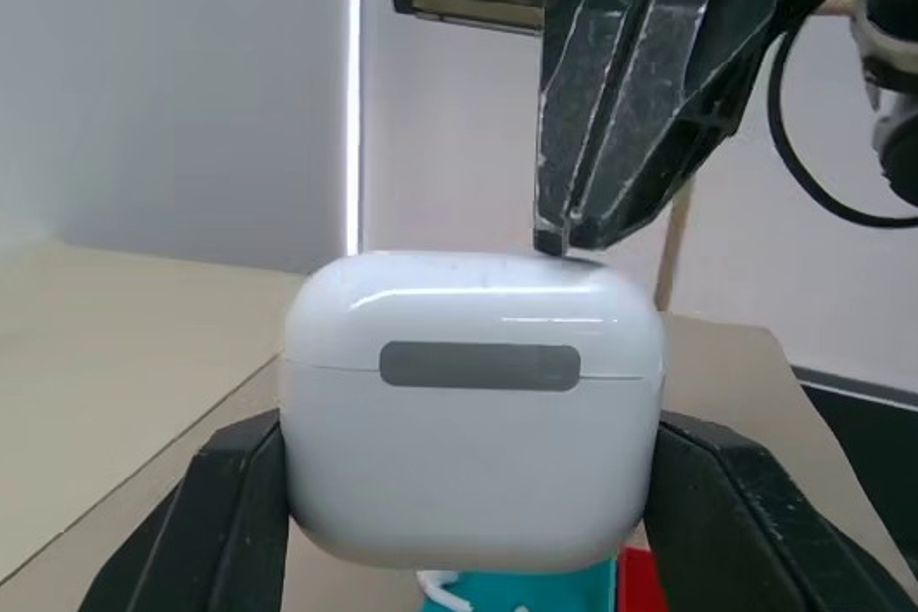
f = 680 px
What's the depth to the white case at <455, 441>?
a. 0.054 metres b. 0.085 metres
-> b.
Does a 0.03 metres opening suffice to grasp the white case at <455, 441> across its width?
a. Yes b. No
-> b.
